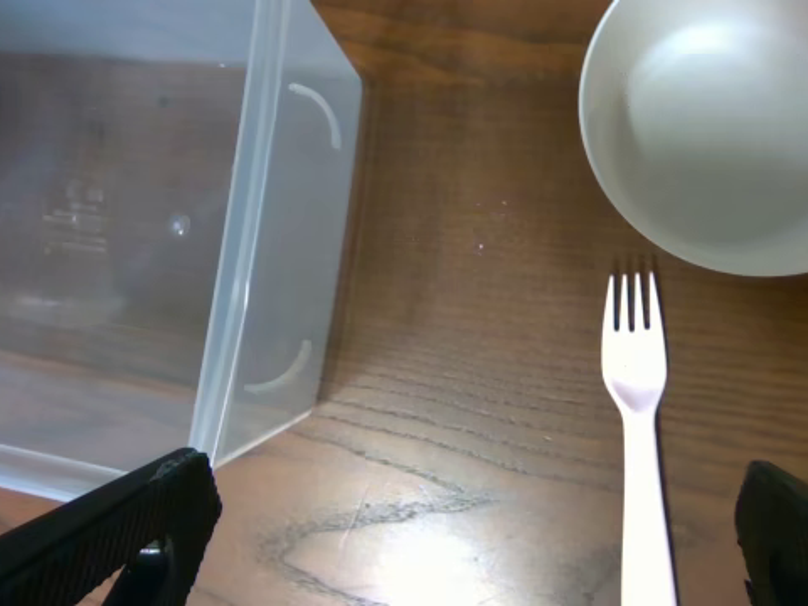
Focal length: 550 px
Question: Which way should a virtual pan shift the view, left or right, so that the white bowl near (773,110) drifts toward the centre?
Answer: right

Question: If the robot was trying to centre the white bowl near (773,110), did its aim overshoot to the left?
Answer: yes

